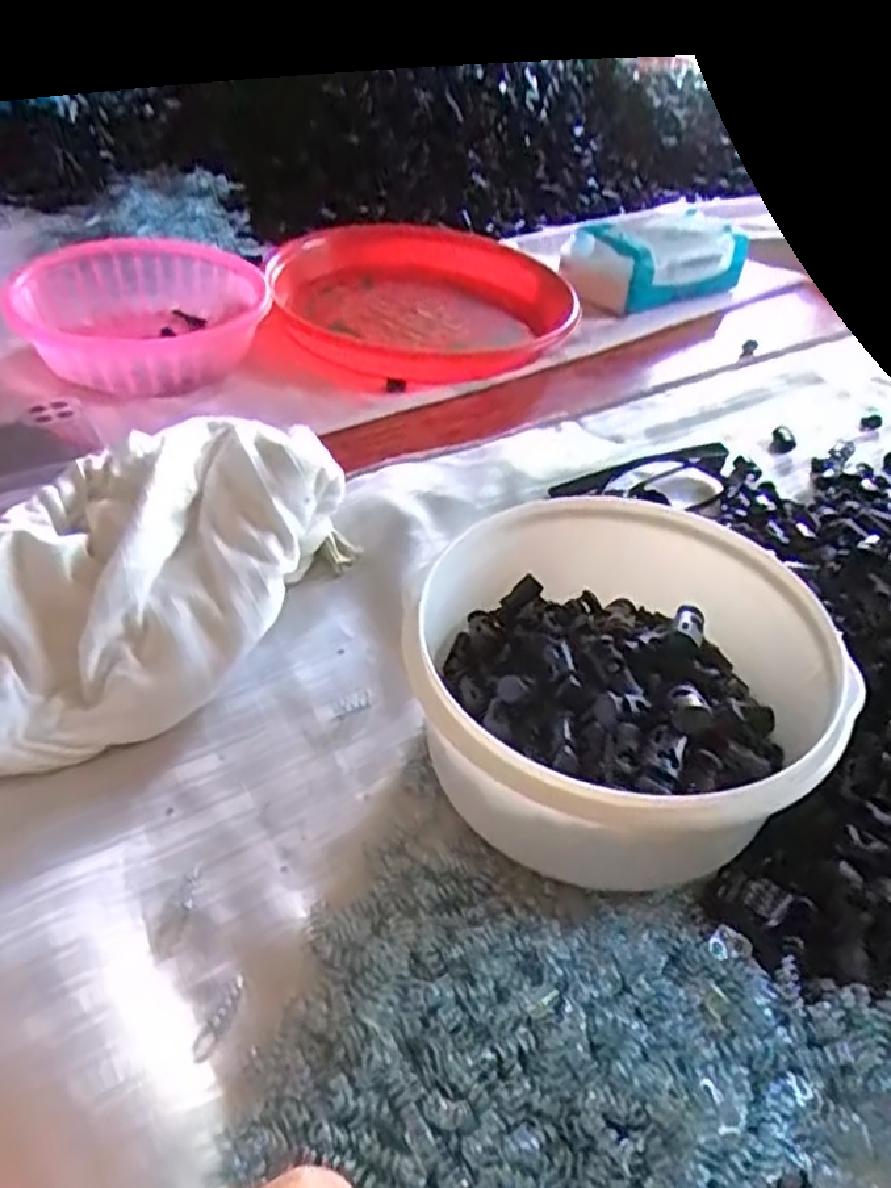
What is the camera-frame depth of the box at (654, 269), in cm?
73.5
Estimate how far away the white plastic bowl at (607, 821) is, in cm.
32.8
